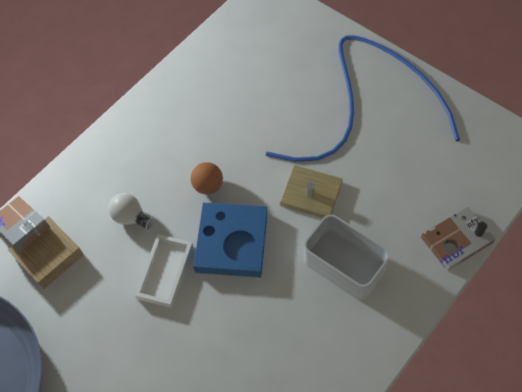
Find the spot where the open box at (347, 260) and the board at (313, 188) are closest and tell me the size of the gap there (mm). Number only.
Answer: 14
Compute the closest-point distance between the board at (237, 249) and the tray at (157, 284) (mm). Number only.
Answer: 6
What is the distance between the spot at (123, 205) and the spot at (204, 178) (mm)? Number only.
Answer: 100
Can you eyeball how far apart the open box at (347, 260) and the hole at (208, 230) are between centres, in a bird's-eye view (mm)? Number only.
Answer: 163
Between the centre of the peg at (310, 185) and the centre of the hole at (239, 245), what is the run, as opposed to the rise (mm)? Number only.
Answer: 110
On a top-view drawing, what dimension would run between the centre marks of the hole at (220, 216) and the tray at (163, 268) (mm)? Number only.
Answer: 91
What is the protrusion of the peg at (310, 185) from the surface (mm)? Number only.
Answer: 20
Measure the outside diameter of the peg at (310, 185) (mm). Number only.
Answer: 10
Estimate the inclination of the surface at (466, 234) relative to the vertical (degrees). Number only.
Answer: 90
